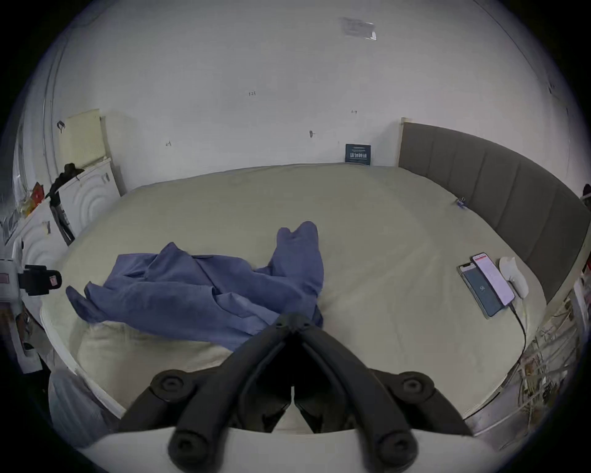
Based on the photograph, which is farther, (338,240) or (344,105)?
(344,105)

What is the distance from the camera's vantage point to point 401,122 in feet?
2.775

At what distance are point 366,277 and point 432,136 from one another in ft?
2.792

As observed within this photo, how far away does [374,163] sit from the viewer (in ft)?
3.475

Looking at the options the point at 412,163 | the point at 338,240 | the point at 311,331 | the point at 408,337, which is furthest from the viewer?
the point at 412,163

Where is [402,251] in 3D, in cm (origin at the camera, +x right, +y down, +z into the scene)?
(23.2, 3.1, 33.6)

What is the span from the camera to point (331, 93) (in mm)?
800

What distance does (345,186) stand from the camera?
2.106 ft

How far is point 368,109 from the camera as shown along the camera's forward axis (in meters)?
0.849

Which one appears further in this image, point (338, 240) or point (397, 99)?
point (397, 99)

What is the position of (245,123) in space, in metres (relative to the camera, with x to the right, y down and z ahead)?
(-0.304, -0.693, 0.892)

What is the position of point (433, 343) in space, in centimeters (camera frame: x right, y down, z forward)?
(21.0, 16.2, 17.9)

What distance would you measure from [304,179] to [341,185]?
0.168 metres

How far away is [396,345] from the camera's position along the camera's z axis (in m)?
0.193

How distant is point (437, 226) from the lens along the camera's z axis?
391mm

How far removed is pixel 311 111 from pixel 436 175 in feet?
2.558

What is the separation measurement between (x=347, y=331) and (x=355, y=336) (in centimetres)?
1.4

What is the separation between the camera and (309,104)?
33.29 inches

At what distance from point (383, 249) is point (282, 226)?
242 mm

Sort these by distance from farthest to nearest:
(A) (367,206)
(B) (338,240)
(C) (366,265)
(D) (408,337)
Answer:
(A) (367,206) > (B) (338,240) > (C) (366,265) > (D) (408,337)

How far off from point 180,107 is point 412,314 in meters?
1.453

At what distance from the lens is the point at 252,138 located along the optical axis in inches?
37.42

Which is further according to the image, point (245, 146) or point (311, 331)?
point (245, 146)
